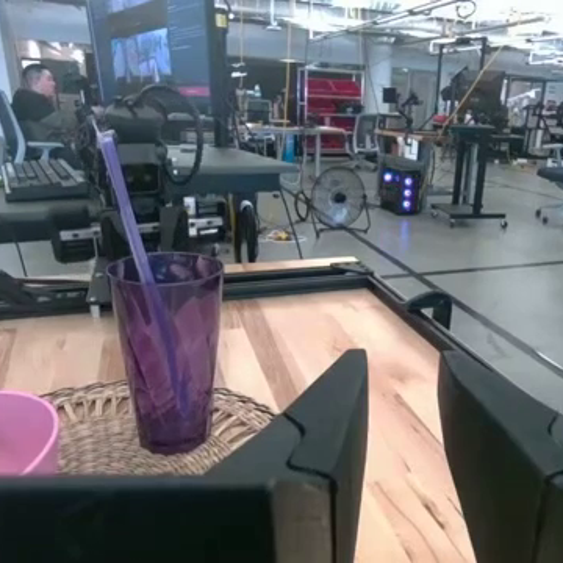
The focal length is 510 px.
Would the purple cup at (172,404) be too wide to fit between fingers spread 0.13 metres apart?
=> Nope.
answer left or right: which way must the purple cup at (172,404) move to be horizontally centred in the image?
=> Right.
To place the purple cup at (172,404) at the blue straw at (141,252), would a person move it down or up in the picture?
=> Up.
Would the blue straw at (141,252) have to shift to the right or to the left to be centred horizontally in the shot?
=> Right.
